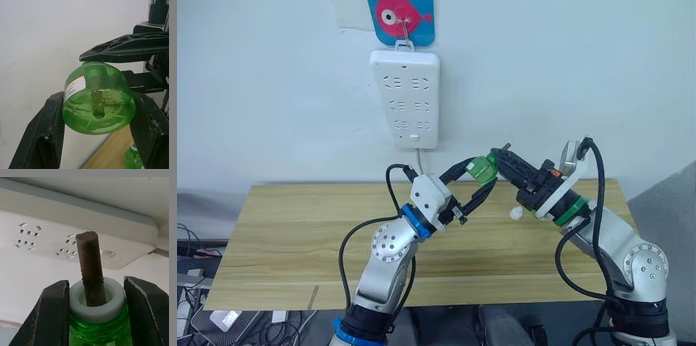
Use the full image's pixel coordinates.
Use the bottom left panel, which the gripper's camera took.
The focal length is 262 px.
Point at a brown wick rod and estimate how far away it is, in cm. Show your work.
Pixel: (89, 261)
Edge pixels: (86, 232), (98, 306)
Span in the image = √((98 − 86)² + (306 − 232)²) = 75 px
Real span ≈ 2.6 cm
Depth = focal length × real span ÷ span in the image = 262 × 2.6 ÷ 75 = 9.1 cm
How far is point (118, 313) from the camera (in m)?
0.09
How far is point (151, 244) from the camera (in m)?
0.23
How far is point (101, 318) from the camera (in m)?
0.09
